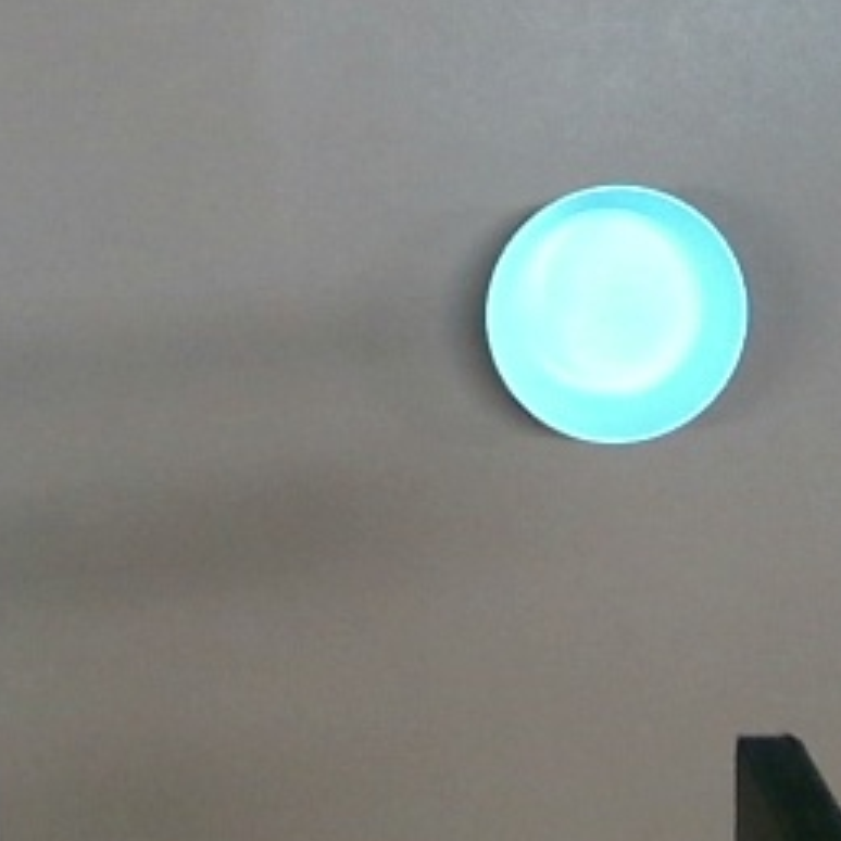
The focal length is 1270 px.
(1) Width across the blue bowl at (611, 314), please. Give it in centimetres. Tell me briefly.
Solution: The breadth of the blue bowl at (611, 314) is about 12.3 centimetres.
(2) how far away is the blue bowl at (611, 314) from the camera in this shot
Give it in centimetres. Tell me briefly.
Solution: The camera is separated from the blue bowl at (611, 314) by 61.1 centimetres.
